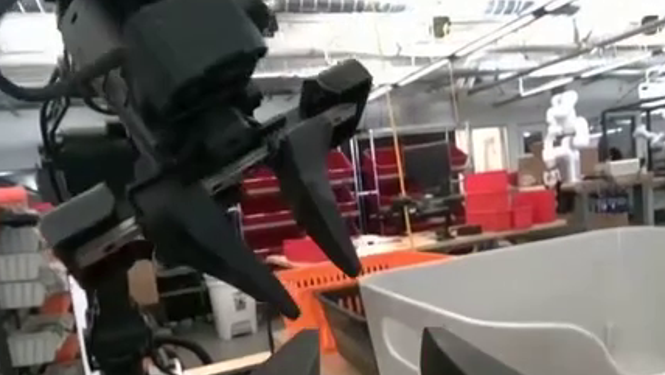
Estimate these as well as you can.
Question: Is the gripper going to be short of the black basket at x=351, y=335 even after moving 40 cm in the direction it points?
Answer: no

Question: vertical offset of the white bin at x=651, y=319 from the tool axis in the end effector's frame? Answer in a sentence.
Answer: The up/down offset of the white bin at x=651, y=319 from the tool axis, in the tool frame, is 8.4 cm down.

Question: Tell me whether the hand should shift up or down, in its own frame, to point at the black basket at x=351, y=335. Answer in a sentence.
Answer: In gripper coordinates, pointing straight at the black basket at x=351, y=335 requires the gripper to move down.

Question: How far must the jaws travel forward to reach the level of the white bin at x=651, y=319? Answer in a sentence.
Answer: The fingertips would draw level with the white bin at x=651, y=319 after a forward move of 17.5 cm.

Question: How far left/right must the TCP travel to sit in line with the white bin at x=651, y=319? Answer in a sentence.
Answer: Taken left-right from the claw, the white bin at x=651, y=319 is located 19.0 cm to the right.

